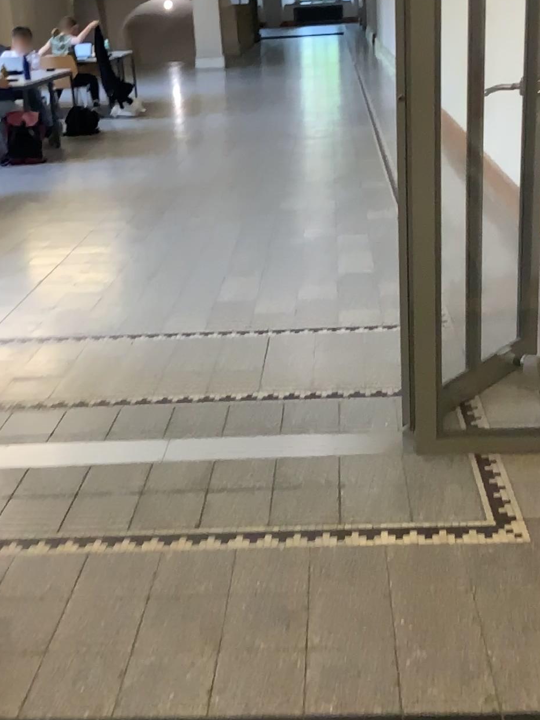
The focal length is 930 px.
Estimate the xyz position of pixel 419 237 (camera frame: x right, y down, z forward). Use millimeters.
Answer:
(440, -363, 2710)

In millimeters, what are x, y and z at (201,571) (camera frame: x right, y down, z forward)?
(-176, 545, 2452)

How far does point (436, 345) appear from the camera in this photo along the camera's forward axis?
9.50 feet

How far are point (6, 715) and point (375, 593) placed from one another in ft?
2.90

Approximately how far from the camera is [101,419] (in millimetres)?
3366

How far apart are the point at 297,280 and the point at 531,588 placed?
2.59 m

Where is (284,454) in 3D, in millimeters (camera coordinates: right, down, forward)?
(46, 302, 3011)

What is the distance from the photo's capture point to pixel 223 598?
7.71 ft

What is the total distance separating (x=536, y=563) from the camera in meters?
2.39

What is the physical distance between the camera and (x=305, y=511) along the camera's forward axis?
2.69 m

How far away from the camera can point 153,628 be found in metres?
2.26

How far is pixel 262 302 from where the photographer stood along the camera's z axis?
14.5ft

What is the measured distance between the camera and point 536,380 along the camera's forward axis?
3.29m

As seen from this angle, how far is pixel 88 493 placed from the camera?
286 centimetres
